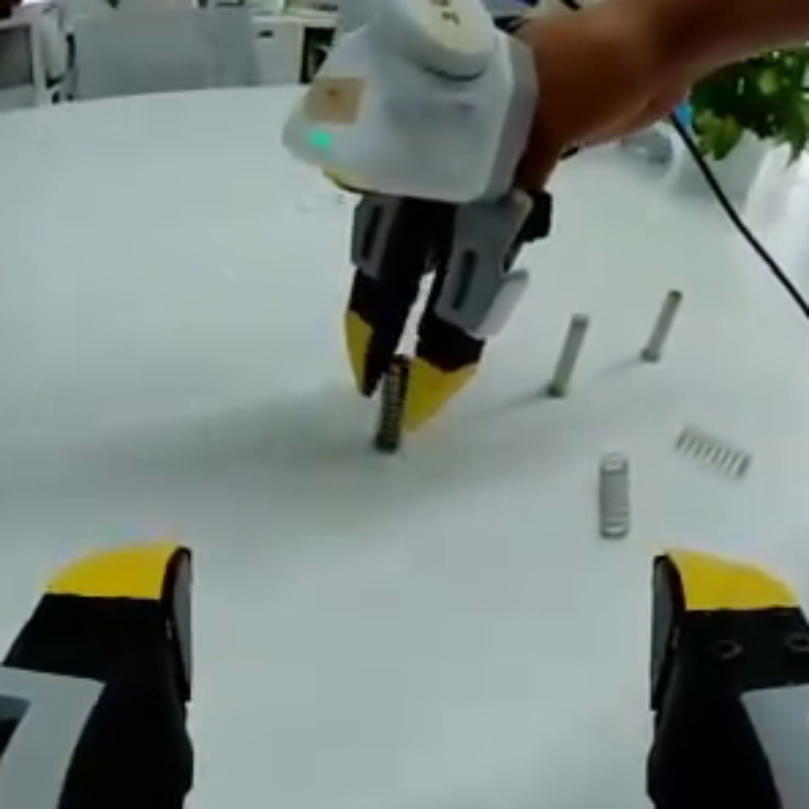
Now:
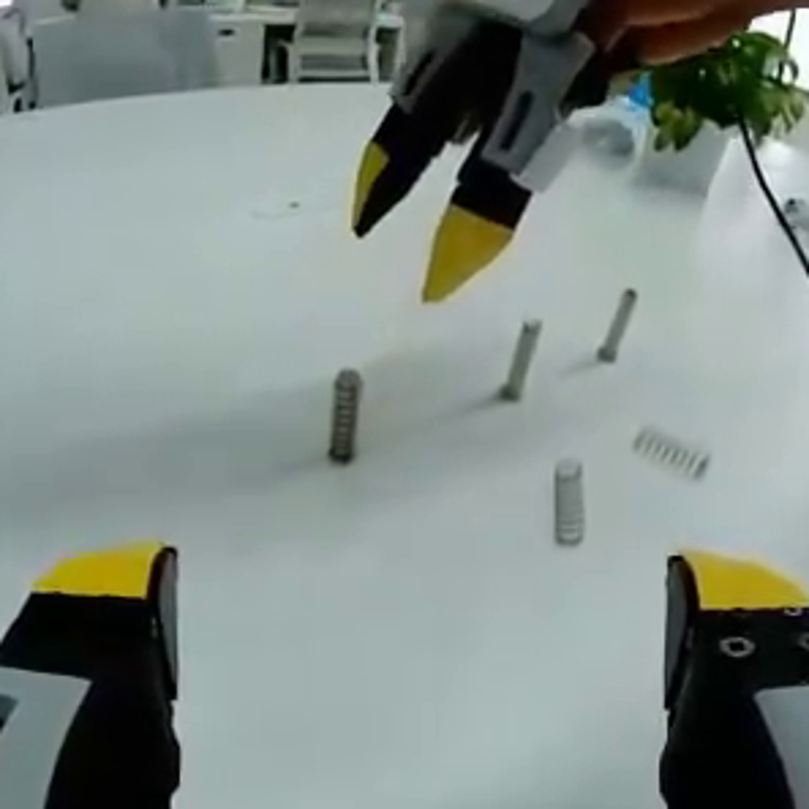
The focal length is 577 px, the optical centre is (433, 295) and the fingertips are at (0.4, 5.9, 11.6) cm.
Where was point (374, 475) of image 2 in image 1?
[416, 467]
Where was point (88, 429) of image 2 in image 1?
[120, 416]
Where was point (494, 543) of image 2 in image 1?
[533, 538]
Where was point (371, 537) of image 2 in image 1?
[412, 528]
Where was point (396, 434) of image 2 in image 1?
[440, 426]
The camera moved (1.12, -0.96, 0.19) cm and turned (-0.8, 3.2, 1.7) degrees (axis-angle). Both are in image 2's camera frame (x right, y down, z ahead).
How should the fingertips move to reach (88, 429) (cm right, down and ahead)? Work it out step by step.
Match in image 1: (120, 416)
Lens distortion: too large to triangulate
Depth by eye: about 28.8 cm
Right of the camera: about -20.2 cm
Down from the camera: about 7.8 cm
Offset = (right, down, depth) - fingertips = (-20.2, 7.8, 28.8) - (0.4, 5.9, 11.6) = (-20.6, 1.9, 17.2) cm
Between the fingers? no
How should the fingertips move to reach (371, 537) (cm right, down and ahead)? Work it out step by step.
Match in image 1: (412, 528)
Lens distortion: too large to triangulate
Depth by eye: about 26.7 cm
Right of the camera: about -3.0 cm
Down from the camera: about 12.0 cm
Offset = (right, down, depth) - fingertips = (-3.0, 12.0, 26.7) - (0.4, 5.9, 11.6) = (-3.4, 6.1, 15.1) cm
Between the fingers? no
